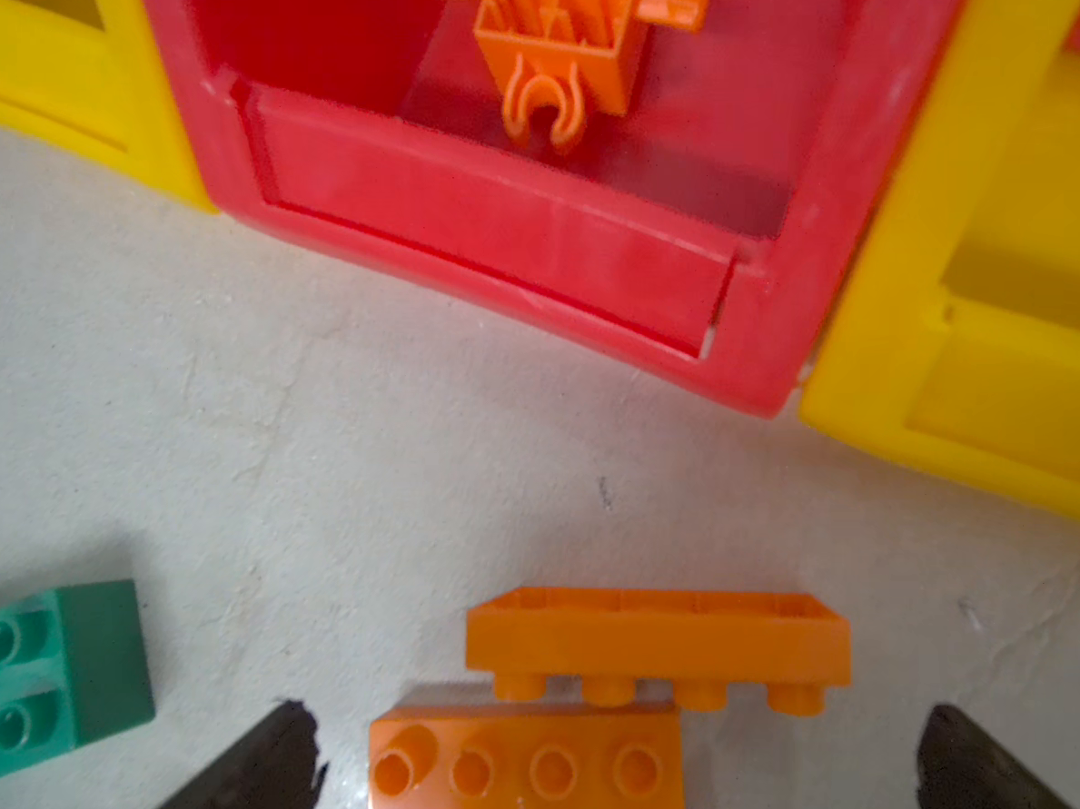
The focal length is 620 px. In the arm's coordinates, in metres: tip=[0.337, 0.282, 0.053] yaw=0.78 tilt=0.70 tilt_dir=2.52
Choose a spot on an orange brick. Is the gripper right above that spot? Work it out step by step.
Orange brick: at (521, 803)
Where the gripper would land: (630, 714)
Gap right in the image ≈ -0.022 m
Gap up in the image ≈ -0.016 m
Image right, in the arm's axes = (cos(yaw), sin(yaw)) = (cos(0.78), sin(0.78)) = (0.711, 0.703)
Image up, in the arm's axes = (-sin(yaw), cos(yaw)) = (-0.703, 0.711)
Move = gap right × image right + gap up × image up = -0.022 × (0.711, 0.703) + (-0.016) × (-0.703, 0.711) = (-0.004, -0.027) m
Target = tip + move = (0.337, 0.282) + (-0.004, -0.027) = (0.333, 0.255) m
Distance to move = √((-0.004)² + (-0.027)²) = 0.027 m
Lined up (within 0.02 m)? 0.027 ≥ 0.02, so no
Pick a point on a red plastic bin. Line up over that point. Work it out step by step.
Red plastic bin: at (672, 242)
Where the gripper would land: (630, 714)
Gap right in the image ≈ 0.012 m
Gap up in the image ≈ 0.073 m
Image right, in the arm's axes = (cos(yaw), sin(yaw)) = (cos(0.78), sin(0.78)) = (0.711, 0.703)
Image up, in the arm's axes = (-sin(yaw), cos(yaw)) = (-0.703, 0.711)
Move = gap right × image right + gap up × image up = 0.012 × (0.711, 0.703) + 0.073 × (-0.703, 0.711) = (-0.043, 0.060) m
Target = tip + move = (0.337, 0.282) + (-0.043, 0.060) = (0.294, 0.342) m
Distance to move = √((-0.043)² + 0.060²) = 0.074 m
Lined up already (within 0.02 m)? 0.074 ≥ 0.02, so no
